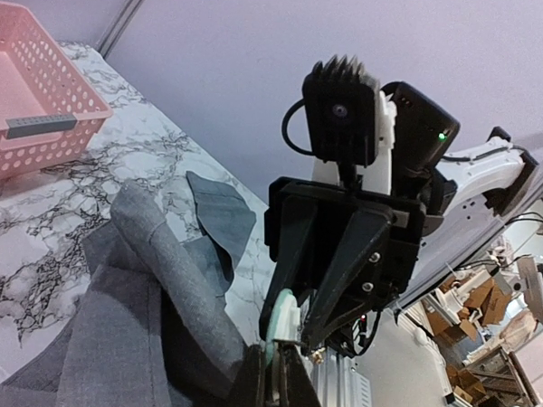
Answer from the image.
Input: What's the distance to the point at (271, 326) from the camera position? (in cm) Answer in JSON.
Output: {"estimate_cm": 9.3}
Input: What's the distance to the point at (452, 260) from the camera position? (in cm) Answer in JSON.
Output: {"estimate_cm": 70.2}
Input: What's the distance to the point at (139, 154) from the camera position? (in cm) Answer in JSON.
Output: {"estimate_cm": 44.4}
Input: What's the distance to the point at (33, 207) from the camera position? (in cm) Answer in JSON.
Output: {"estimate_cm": 24.4}
Input: What's the distance to the point at (401, 102) from the camera position? (in cm) Answer in JSON.
Output: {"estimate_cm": 20.7}
Input: What's the distance to the point at (294, 247) from the camera position? (in cm) Answer in JSON.
Output: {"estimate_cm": 15.2}
Input: If I'm looking through this camera, how far away is the point at (376, 236)? (in cm) Answer in JSON.
Output: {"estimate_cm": 15.1}
